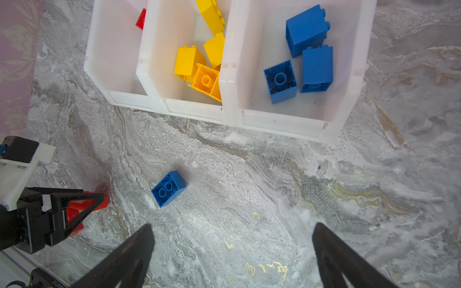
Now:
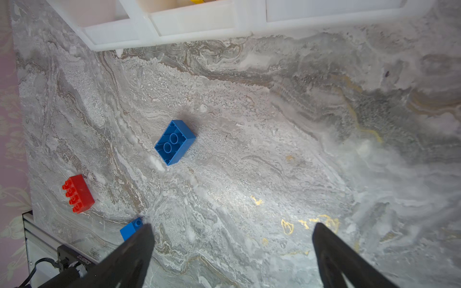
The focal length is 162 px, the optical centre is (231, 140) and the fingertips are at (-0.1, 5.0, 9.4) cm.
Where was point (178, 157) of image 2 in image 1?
[169, 200]
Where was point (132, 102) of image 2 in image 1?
[136, 147]
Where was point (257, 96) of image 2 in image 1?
[236, 163]
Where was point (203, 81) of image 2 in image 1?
[197, 144]
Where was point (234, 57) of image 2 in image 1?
[222, 132]
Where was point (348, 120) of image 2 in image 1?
[295, 193]
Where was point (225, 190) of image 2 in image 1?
[205, 233]
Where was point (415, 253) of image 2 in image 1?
out of view
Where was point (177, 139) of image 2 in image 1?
[171, 187]
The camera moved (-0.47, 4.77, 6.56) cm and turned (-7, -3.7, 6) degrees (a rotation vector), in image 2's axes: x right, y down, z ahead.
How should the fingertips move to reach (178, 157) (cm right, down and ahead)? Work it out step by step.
In image 1: (169, 200)
Lens distortion: small, but non-square pixels can throw off triangulation
Depth ≈ 21.6 cm
Right of the camera ≈ -7.2 cm
Down from the camera ≈ 2.1 cm
Offset = (right, down, depth) − fingertips = (-7.2, 2.1, 21.6) − (-0.1, 5.0, 9.4) = (-7.1, -2.9, 12.2) cm
Would closing now pinch that exact spot? no
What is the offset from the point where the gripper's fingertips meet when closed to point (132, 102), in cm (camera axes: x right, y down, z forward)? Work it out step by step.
In image 1: (136, 147)
Lens distortion: small, but non-square pixels can throw off triangulation
Depth ≈ 25.8 cm
Right of the camera ≈ -15.9 cm
Down from the camera ≈ -5.7 cm
Offset = (right, down, depth) − fingertips = (-15.9, -5.7, 25.8) − (-0.1, 5.0, 9.4) = (-15.8, -10.7, 16.4) cm
Would closing now pinch that exact spot? no
